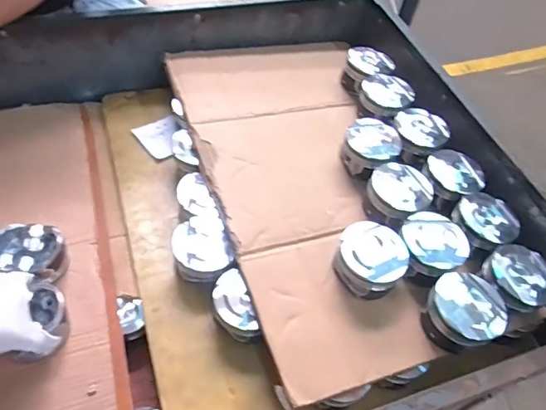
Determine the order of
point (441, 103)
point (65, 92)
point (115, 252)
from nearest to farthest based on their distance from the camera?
point (115, 252), point (441, 103), point (65, 92)

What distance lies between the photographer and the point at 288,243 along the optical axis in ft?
2.034

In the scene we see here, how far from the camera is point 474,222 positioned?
63.2cm

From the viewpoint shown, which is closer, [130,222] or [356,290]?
[356,290]

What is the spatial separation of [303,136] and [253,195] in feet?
0.524

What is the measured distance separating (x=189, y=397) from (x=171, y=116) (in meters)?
0.483

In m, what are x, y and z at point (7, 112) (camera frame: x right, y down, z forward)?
(-0.466, -0.162, 0.808)

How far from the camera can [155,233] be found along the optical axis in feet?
2.204

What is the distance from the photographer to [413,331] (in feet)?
1.866

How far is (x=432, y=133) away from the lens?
0.711m

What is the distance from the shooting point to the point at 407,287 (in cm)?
59.6

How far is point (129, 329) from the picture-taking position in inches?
23.82

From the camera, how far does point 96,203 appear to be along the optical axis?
0.705 metres

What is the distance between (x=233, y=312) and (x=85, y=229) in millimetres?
268

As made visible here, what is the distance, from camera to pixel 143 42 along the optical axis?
822 millimetres

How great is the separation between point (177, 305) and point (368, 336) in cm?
25.2

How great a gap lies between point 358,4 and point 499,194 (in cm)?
46.0

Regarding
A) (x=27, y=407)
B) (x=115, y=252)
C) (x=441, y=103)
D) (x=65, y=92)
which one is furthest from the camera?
(x=65, y=92)

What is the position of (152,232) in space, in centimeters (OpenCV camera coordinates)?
(-17.6, 4.0, 67.1)

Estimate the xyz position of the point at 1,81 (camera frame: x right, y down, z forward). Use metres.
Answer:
(-0.458, -0.208, 0.777)

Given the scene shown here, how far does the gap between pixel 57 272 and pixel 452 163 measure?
58.1 cm

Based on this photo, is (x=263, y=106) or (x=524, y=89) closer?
(x=263, y=106)

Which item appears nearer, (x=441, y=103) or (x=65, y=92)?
(x=441, y=103)
